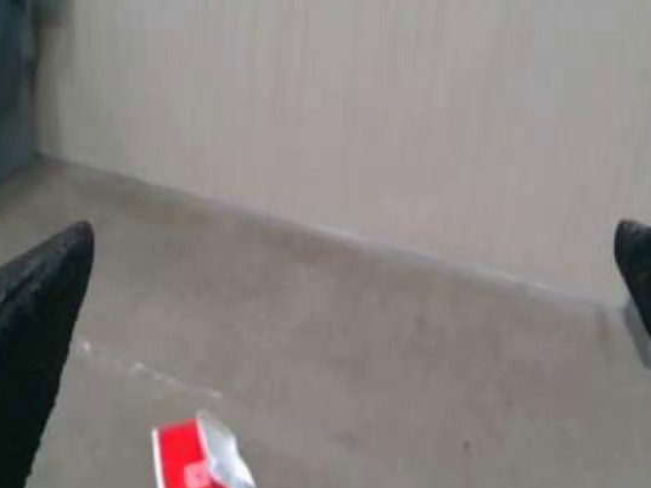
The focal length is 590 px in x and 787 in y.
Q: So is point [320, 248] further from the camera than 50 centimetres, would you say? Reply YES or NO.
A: YES
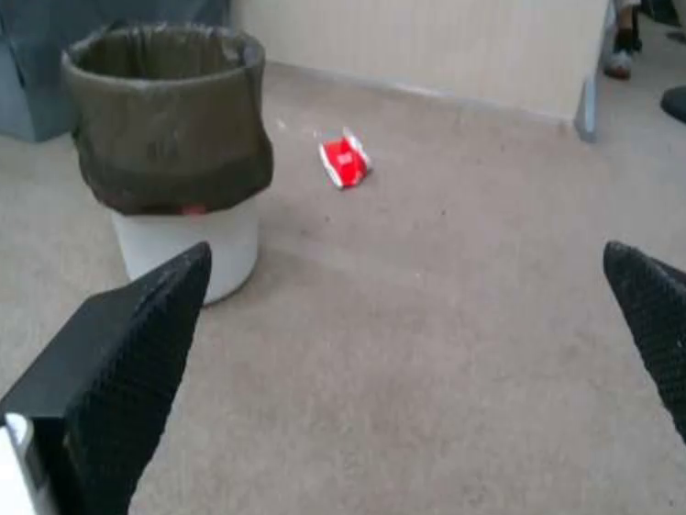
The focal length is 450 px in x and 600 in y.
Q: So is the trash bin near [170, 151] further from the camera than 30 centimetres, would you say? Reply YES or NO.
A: YES
